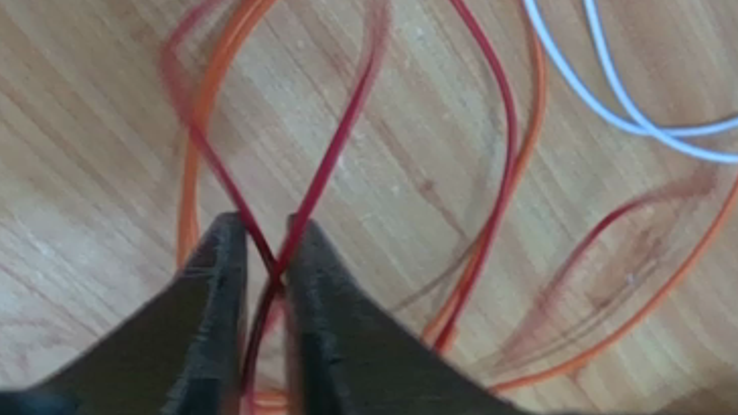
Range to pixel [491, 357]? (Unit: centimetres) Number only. 22.2
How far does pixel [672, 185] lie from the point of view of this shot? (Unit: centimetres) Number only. 22.6
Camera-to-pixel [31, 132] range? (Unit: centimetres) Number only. 14.9
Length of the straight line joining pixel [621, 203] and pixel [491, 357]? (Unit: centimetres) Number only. 4.9
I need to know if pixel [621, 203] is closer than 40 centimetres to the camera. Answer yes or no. Yes
